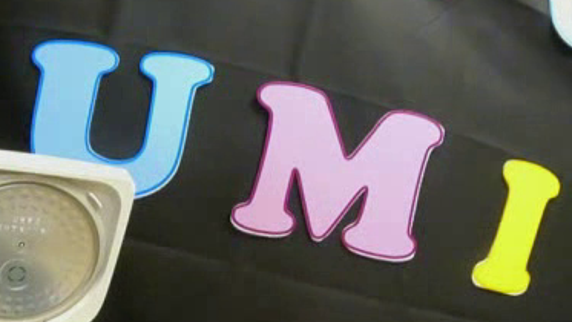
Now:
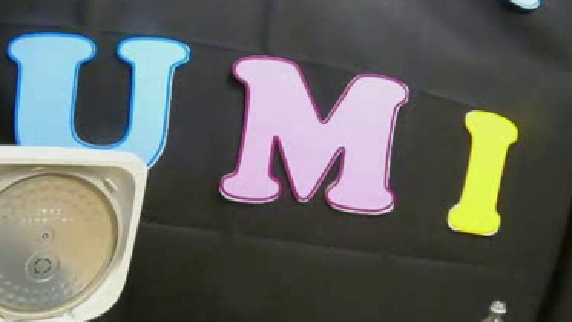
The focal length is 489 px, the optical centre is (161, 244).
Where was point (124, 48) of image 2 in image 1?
[148, 62]
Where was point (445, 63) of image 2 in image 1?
[487, 105]
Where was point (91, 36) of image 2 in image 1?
[115, 47]
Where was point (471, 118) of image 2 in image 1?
[510, 167]
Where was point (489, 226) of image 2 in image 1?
[517, 285]
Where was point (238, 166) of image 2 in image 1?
[252, 195]
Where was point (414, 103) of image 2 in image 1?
[449, 146]
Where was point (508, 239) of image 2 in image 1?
[536, 301]
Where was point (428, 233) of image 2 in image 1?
[450, 287]
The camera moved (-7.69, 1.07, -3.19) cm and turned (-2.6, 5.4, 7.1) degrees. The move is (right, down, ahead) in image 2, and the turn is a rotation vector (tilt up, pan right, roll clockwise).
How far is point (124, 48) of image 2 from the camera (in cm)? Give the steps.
In image 1: (148, 62)
Lens distortion: too large to triangulate
Estimated depth: about 83.4 cm
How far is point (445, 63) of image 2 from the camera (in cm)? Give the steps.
In image 1: (487, 105)
Lens distortion: too large to triangulate
Estimated depth: about 83.5 cm
